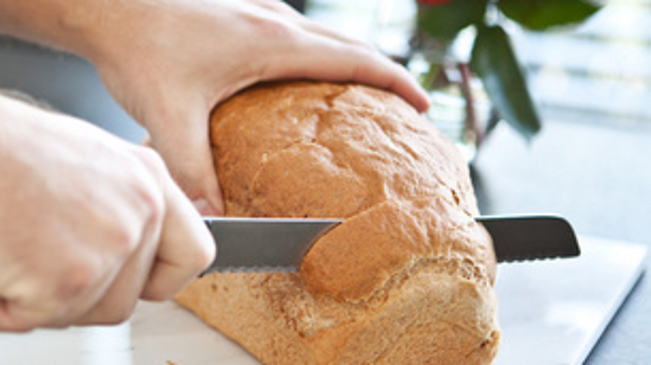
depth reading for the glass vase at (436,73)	1155 millimeters
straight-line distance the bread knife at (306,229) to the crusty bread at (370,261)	33 millimeters
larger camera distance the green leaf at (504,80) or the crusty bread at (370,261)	the green leaf
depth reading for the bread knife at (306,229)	786 millimeters
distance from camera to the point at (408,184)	808 millimeters
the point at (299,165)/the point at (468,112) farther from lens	the point at (468,112)
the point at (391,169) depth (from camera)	814 millimeters
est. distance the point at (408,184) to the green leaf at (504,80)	349 millimeters
